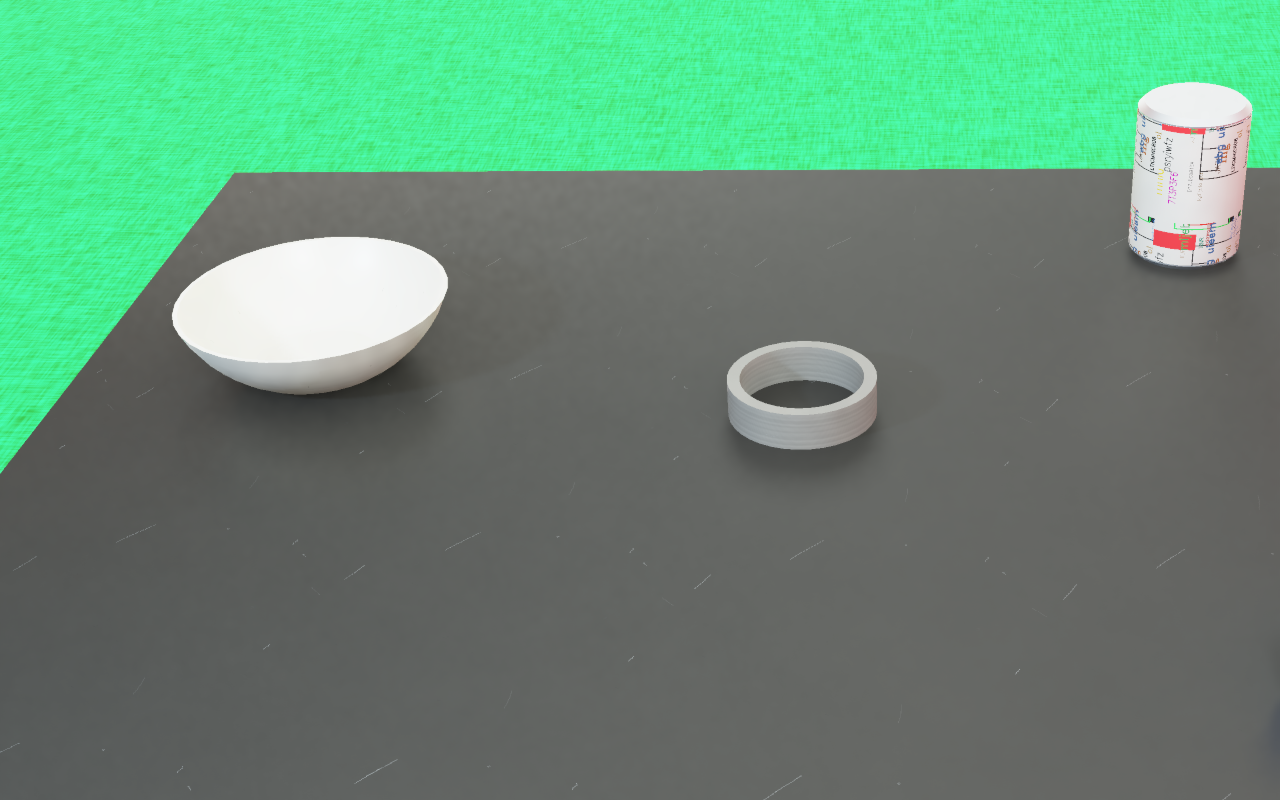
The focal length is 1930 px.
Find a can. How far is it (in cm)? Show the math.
Pixel: (1189, 175)
Opposite edges: (1183, 268), (1196, 83)
Size in pixels = √((1196 - 1183)² + (268 - 83)²) = 185 px
Physical size ≈ 12.5 cm
Depth = focal length · physical size / size in pixels = 1930 · 12.5 / 185 = 130.4 cm
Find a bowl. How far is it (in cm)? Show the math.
Pixel: (312, 312)
Opposite edges: (182, 338), (444, 294)
Size in pixels = √((444 - 182)² + (338 - 294)²) = 266 px
Physical size ≈ 17.1 cm
Depth = focal length · physical size / size in pixels = 1930 · 17.1 / 266 = 124.1 cm
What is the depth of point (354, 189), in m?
1.529
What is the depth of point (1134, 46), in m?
3.958
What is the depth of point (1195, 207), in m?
1.291
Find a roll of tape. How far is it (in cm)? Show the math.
Pixel: (802, 420)
Opposite edges: (727, 395), (876, 395)
Size in pixels = 876 - 727 = 149 px
Physical size ≈ 8.9 cm
Depth = focal length · physical size / size in pixels = 1930 · 8.9 / 149 = 115.3 cm
